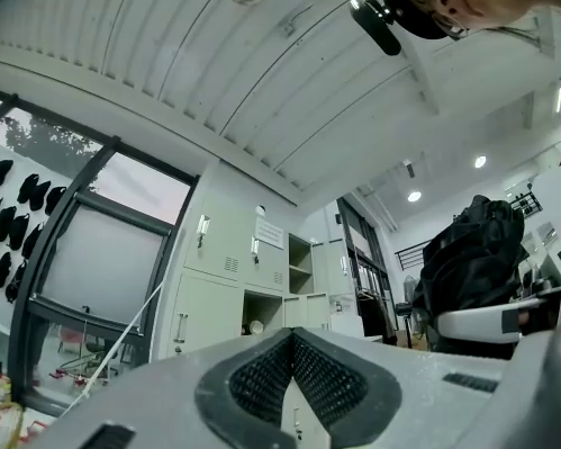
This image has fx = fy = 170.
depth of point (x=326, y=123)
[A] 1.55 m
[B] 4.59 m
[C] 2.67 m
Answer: A
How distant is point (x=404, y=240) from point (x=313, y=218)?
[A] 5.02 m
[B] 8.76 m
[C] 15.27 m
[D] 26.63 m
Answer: A
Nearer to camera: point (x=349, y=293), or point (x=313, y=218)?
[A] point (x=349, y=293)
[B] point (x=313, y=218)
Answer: A
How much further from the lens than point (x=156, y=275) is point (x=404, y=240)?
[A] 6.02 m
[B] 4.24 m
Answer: B
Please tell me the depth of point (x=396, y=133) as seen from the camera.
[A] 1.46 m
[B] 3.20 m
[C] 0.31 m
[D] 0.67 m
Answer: A
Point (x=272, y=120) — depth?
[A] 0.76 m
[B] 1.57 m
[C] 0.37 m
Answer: B
